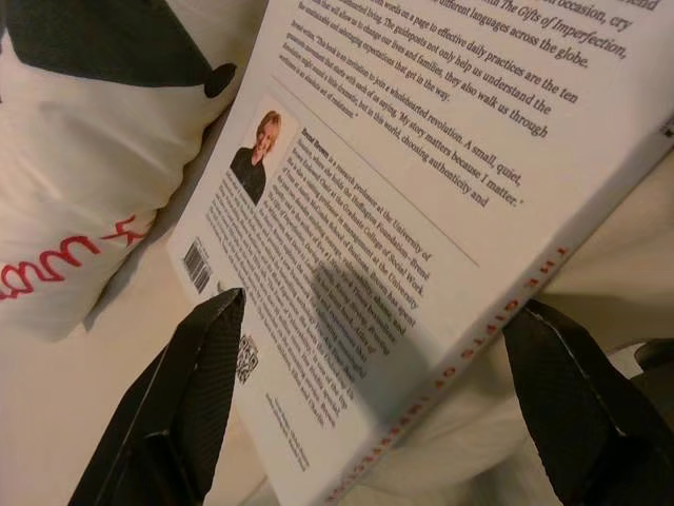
[request] Point [263, 256] and point [576, 483]: distance (inches)? Use a full sentence.
[reply] Measured in 3D, the distance from point [263, 256] to point [576, 483] is 4.6 inches.
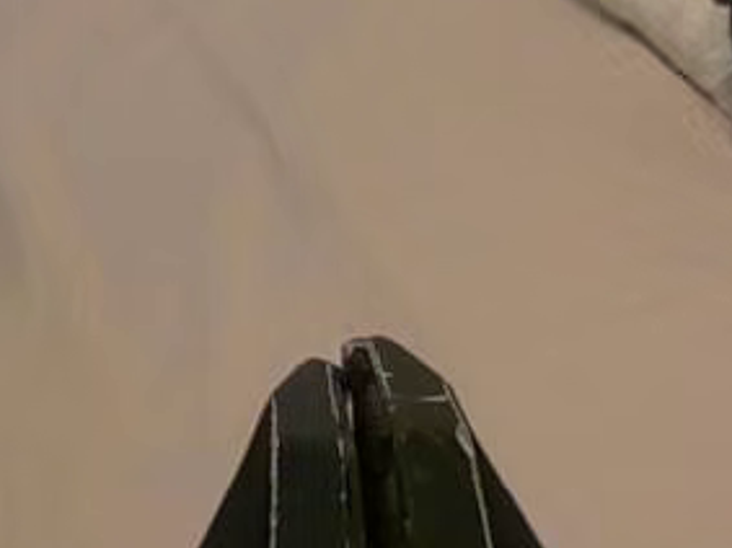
[request] Point [58, 197] and point [63, 205]: distance (inches)? Use a full sentence.
[reply] Measured in 3D, the distance from point [58, 197] to point [63, 205] is 0.3 inches.
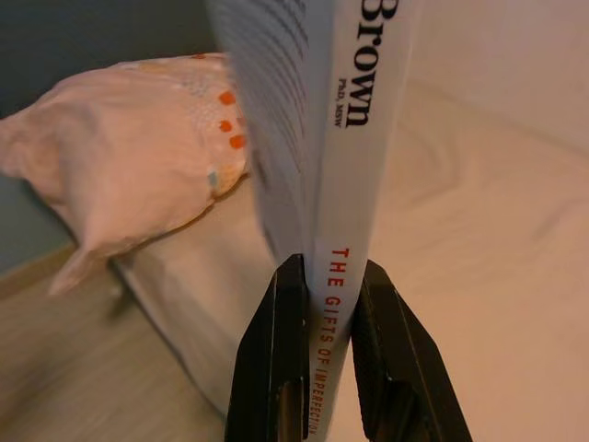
[request] Point [199, 312] and point [200, 198]: distance (inches)? Use a full sentence.
[reply] Measured in 3D, the distance from point [199, 312] to point [200, 198] is 7.1 inches.
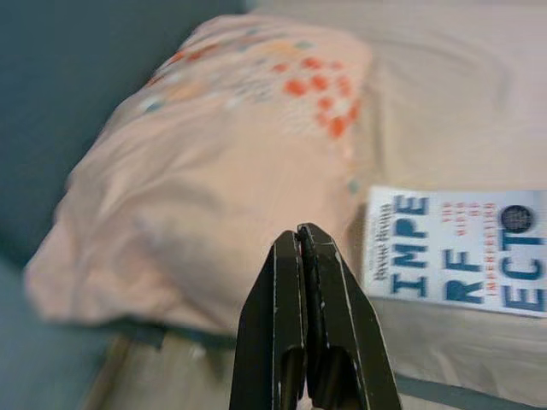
[request] Point [152, 191] and point [473, 228]: distance (inches)? Use a full sentence.
[reply] Measured in 3D, the distance from point [152, 191] to point [473, 228] is 15.1 inches.
